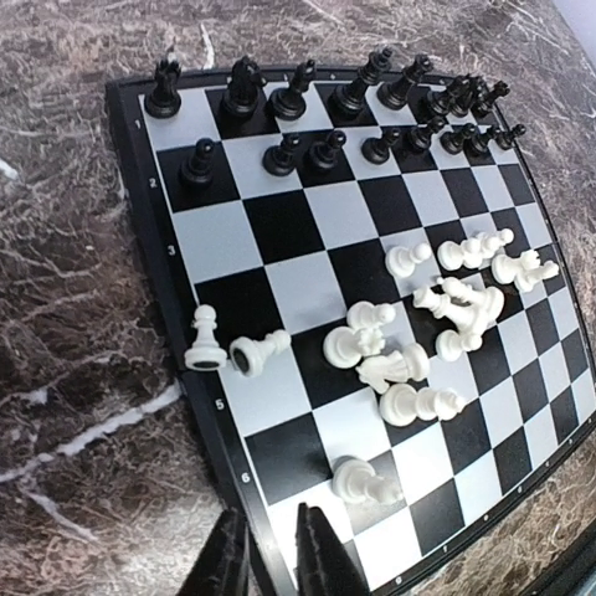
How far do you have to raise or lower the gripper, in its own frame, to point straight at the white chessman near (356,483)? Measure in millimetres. down: 49
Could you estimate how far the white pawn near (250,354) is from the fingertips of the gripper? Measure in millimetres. 77
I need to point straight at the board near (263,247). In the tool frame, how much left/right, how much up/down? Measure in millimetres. left: 3, up: 33
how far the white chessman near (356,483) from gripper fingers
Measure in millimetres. 83
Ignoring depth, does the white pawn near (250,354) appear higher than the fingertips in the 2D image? yes
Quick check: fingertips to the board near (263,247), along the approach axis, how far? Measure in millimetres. 114
